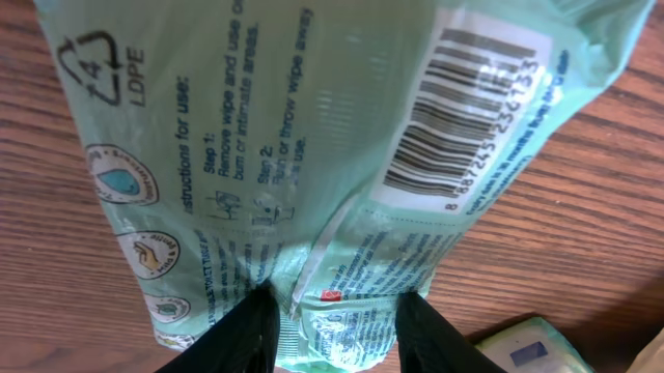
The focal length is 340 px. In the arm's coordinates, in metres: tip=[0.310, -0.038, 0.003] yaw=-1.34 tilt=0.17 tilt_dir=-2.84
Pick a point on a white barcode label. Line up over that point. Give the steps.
White barcode label: pixel (482, 70)
Going straight down, the gripper lands at: (329, 306)
Gap right in the image ≈ 0.021 m
Gap up in the image ≈ 0.069 m
Image right, in the arm's axes = (cos(yaw), sin(yaw)) = (cos(-1.34), sin(-1.34)) = (0.229, -0.973)
Image up, in the arm's axes = (-sin(yaw), cos(yaw)) = (0.973, 0.229)
Move = gap right × image right + gap up × image up = 0.021 × (0.229, -0.973) + 0.069 × (0.973, 0.229) = (0.072, -0.005) m
New position = tip + move = (0.310, -0.038) + (0.072, -0.005) = (0.382, -0.043) m
Length of the move = √(0.072² + (-0.005)²) = 0.072 m
Lined up to begin with (within 0.02 m)? 0.072 ≥ 0.02, so no
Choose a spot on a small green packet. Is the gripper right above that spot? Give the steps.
Small green packet: pixel (312, 131)
Going straight down, the gripper lands at: (329, 306)
Gap right in the image ≈ -0.003 m
Gap up in the image ≈ 0.059 m
Image right, in the arm's axes = (cos(yaw), sin(yaw)) = (cos(-1.34), sin(-1.34)) = (0.229, -0.973)
Image up, in the arm's axes = (-sin(yaw), cos(yaw)) = (0.973, 0.229)
Move = gap right × image right + gap up × image up = -0.003 × (0.229, -0.973) + 0.059 × (0.973, 0.229) = (0.057, 0.016) m
New position = tip + move = (0.310, -0.038) + (0.057, 0.016) = (0.367, -0.022) m
Length of the move = √(0.057² + 0.016²) = 0.059 m
Lined up (within 0.02 m)? 0.059 ≥ 0.02, so no
